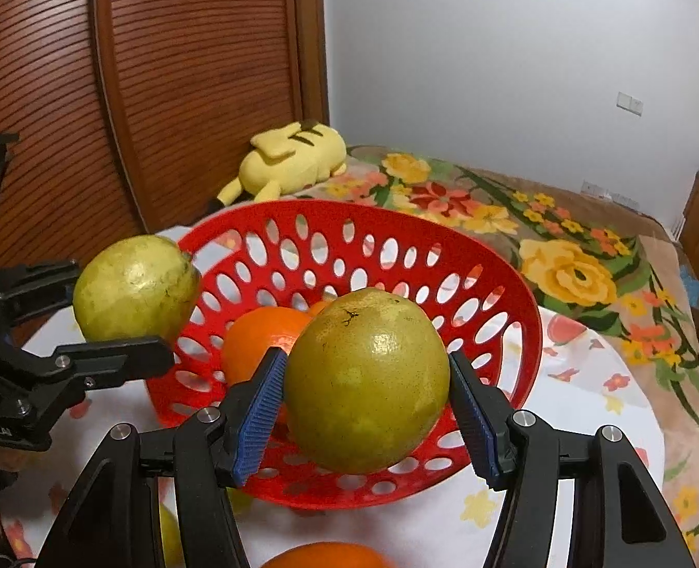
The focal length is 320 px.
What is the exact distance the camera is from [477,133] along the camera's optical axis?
1696mm

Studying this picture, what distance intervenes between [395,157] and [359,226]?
1077 mm

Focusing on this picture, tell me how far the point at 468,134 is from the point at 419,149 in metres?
0.37

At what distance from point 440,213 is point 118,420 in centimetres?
96.1

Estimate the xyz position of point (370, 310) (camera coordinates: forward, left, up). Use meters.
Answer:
(0.104, -0.007, -0.009)

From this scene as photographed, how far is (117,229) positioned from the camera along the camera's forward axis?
2.308 ft

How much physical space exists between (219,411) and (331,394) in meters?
0.03

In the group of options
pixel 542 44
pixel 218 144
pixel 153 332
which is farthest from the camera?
pixel 542 44

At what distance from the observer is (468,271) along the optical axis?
0.23 metres

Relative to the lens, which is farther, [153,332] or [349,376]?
[153,332]

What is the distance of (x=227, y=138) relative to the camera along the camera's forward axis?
0.89 meters

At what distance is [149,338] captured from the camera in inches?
4.29

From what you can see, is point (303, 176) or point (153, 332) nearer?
point (153, 332)

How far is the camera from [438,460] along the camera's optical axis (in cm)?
13.6

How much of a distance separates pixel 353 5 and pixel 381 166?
1.38 metres

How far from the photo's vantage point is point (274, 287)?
0.28m

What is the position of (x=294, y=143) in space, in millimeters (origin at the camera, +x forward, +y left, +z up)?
(967, 184, 461)

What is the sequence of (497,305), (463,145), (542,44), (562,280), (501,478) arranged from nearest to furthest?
(501,478) → (497,305) → (562,280) → (542,44) → (463,145)

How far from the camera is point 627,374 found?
0.26m

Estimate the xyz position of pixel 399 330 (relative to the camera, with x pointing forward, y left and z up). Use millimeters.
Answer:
(98, -15, -15)

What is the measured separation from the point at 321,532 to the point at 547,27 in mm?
2060

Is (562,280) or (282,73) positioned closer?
(562,280)

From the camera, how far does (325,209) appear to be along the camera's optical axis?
0.28 metres
